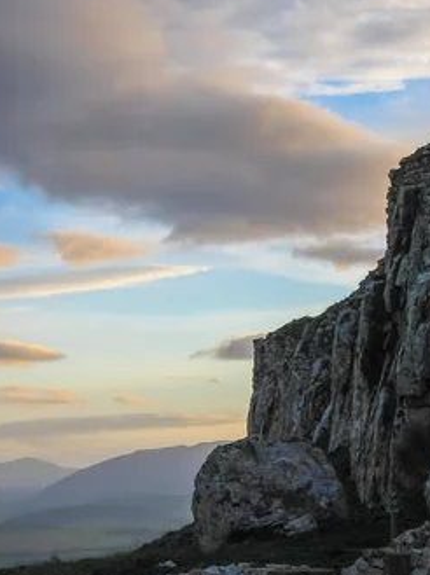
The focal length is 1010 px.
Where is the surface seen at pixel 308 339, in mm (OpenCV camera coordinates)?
(4893, 2746, 52746)

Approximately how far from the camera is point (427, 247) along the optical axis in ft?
104

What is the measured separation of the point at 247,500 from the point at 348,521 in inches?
96.2

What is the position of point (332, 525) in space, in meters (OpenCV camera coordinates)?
(2.56, 5.16, 21.83)

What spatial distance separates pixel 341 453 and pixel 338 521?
13.9 m

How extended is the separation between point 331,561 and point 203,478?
642cm

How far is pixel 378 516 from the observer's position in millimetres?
24045

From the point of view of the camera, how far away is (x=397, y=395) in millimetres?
30555

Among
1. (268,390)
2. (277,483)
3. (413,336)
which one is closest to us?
(277,483)

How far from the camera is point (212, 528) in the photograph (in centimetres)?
2200

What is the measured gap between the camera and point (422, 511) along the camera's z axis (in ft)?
74.3

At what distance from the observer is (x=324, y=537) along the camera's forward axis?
814 inches

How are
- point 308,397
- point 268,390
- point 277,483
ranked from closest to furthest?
point 277,483 < point 308,397 < point 268,390

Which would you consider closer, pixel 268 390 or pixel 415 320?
pixel 415 320

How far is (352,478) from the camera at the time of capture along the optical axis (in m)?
33.5

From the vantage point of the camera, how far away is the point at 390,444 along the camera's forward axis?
100 feet

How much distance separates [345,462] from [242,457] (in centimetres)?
1253

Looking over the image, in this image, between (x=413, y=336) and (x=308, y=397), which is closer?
(x=413, y=336)

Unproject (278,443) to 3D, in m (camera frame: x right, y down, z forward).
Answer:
(1.53, 3.72, 24.14)

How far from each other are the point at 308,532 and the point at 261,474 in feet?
6.82

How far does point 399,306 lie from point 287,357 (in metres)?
24.7

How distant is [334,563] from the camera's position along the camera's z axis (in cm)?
1682

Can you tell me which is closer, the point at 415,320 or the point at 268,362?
the point at 415,320
